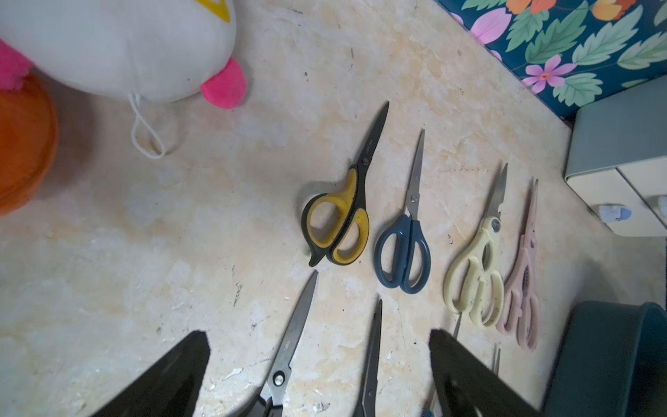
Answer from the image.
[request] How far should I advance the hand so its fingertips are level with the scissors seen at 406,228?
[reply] 141 millimeters
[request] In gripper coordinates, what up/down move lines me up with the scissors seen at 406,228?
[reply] 34 millimeters down
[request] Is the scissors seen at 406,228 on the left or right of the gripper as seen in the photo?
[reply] right
